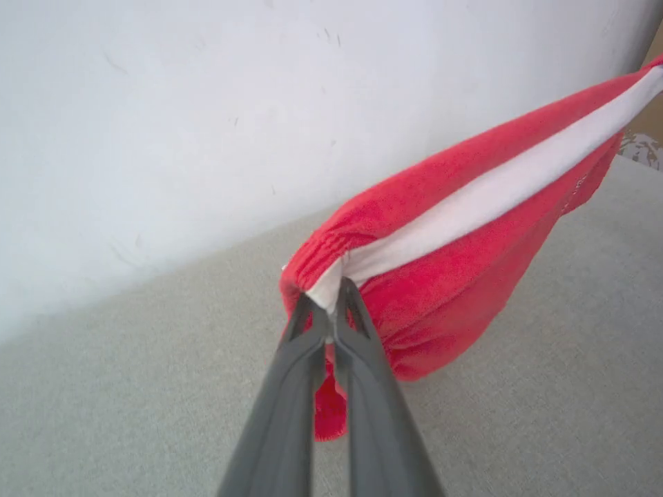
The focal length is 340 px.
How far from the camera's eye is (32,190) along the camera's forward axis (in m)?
0.318

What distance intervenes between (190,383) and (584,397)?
333mm

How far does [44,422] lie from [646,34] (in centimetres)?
139.7

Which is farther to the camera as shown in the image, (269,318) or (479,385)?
(269,318)

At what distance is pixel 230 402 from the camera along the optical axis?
0.291m

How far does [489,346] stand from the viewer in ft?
0.993

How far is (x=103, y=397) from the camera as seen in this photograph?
1.025 ft

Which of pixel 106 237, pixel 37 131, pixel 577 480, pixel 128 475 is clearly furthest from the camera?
pixel 106 237

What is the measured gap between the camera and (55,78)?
11.16 inches

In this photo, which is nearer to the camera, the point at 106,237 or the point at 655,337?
the point at 655,337

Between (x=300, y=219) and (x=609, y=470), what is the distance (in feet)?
1.298

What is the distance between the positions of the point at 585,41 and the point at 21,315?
1.135 m

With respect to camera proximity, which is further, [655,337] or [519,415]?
[655,337]

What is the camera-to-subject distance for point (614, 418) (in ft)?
0.848

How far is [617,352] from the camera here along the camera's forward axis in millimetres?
292

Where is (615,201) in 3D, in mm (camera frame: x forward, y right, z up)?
(432, 374, 62)

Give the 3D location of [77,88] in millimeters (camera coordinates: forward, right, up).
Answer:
(296, -223, 141)

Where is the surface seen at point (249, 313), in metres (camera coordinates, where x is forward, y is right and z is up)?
(0.359, -0.084, -0.067)

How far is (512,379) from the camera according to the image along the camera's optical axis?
28.4 cm

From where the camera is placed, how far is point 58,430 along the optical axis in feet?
0.972

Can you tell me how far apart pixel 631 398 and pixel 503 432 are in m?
0.115

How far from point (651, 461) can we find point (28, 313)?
631 mm

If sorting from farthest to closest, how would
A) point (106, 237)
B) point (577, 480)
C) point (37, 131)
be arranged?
point (106, 237) → point (37, 131) → point (577, 480)
